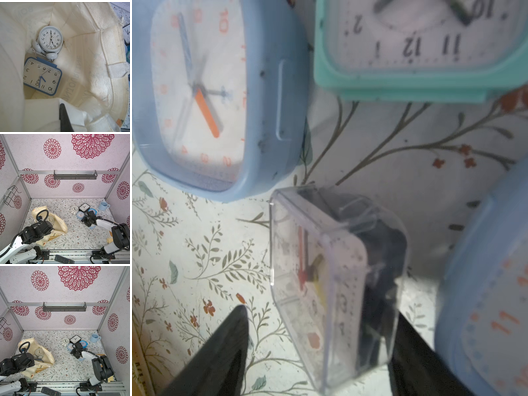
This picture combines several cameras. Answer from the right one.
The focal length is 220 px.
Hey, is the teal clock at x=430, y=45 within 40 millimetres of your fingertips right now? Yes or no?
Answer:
no
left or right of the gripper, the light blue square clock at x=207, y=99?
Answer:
left
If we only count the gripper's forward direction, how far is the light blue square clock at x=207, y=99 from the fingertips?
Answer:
1.9 inches
